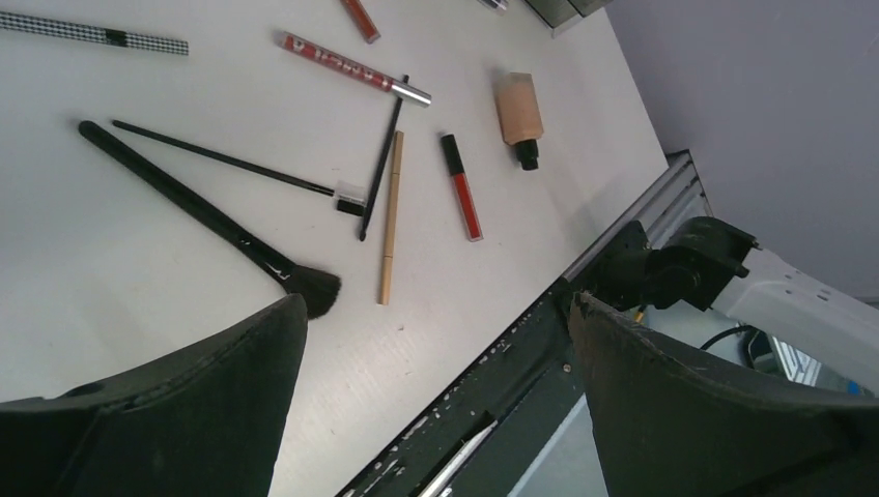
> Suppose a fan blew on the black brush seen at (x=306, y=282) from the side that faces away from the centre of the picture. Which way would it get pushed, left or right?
right
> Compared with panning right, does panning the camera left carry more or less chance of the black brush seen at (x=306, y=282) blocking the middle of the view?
more
